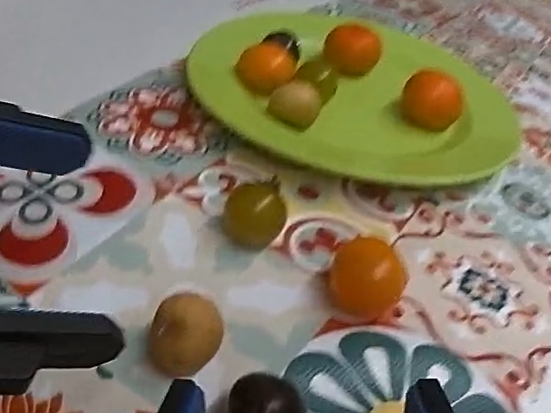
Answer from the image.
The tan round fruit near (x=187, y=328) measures 2.5 centimeters across.
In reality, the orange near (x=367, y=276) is 3.1 centimeters wide.
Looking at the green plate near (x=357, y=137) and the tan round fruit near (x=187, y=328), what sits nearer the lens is the tan round fruit.
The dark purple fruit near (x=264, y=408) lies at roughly 16.3 centimeters from the camera.
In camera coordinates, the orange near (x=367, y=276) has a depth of 20.9 centimeters.
